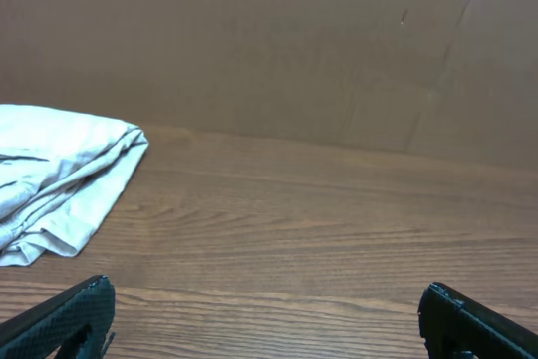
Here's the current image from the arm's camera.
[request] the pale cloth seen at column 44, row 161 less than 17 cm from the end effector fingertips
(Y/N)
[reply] N
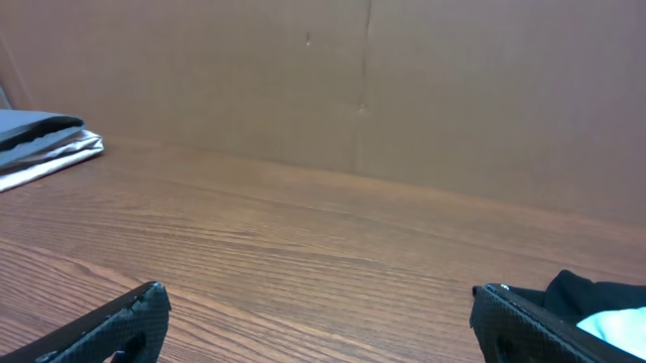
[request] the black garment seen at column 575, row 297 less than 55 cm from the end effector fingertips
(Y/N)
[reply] Y
